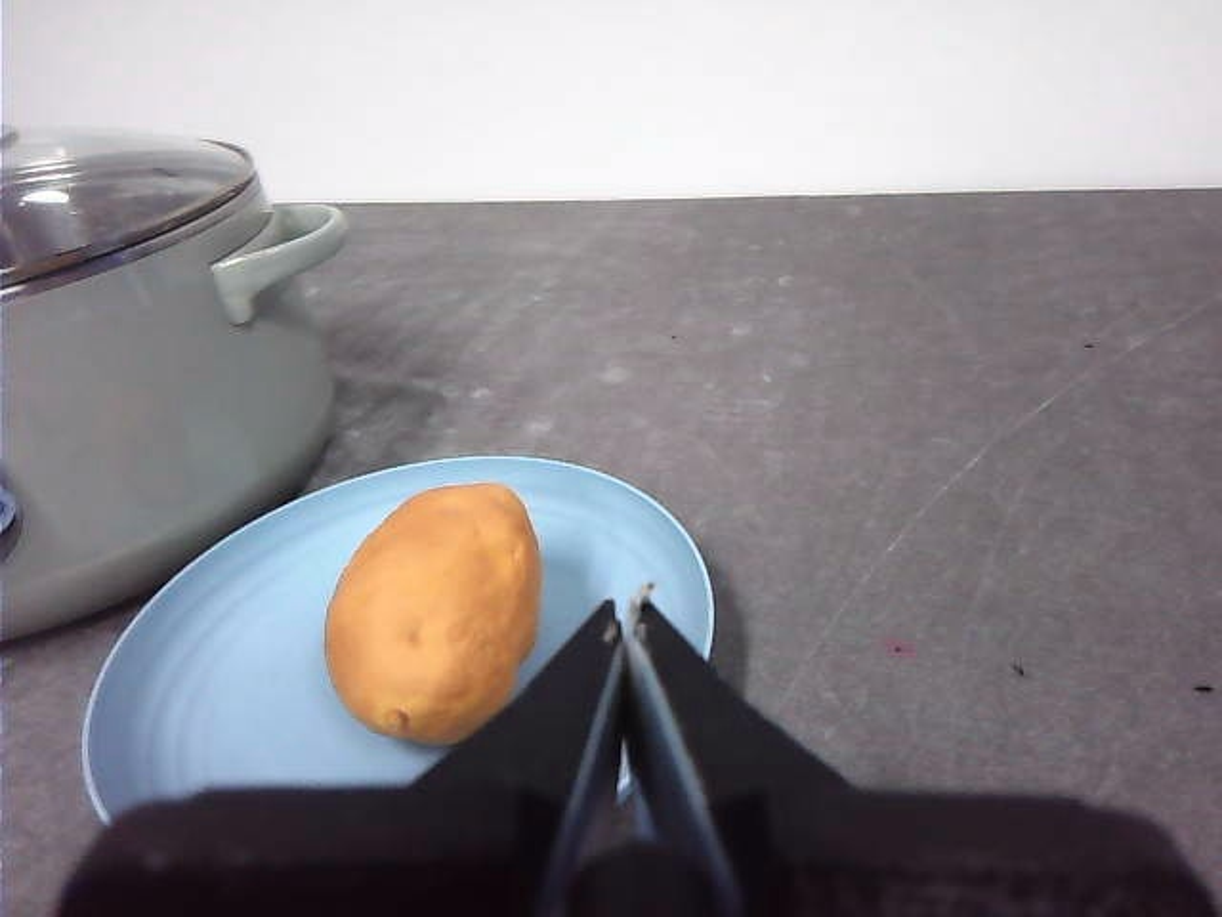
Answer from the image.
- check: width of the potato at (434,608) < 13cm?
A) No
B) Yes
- B
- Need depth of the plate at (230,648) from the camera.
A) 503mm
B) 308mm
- B
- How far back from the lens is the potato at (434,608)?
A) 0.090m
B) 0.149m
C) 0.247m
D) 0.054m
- C
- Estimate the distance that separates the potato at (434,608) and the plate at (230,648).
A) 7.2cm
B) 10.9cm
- B
